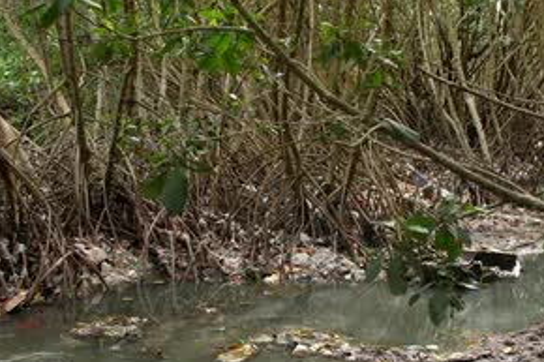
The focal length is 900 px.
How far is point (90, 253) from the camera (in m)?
6.078
